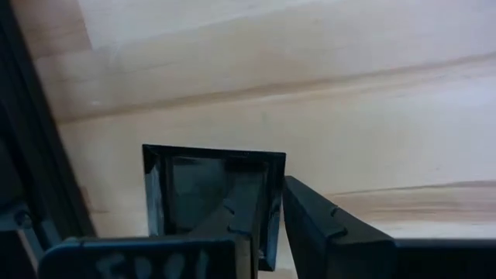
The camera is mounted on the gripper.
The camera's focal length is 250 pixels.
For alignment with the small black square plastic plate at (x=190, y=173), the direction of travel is left.
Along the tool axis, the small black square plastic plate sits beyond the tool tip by 1.0 cm.
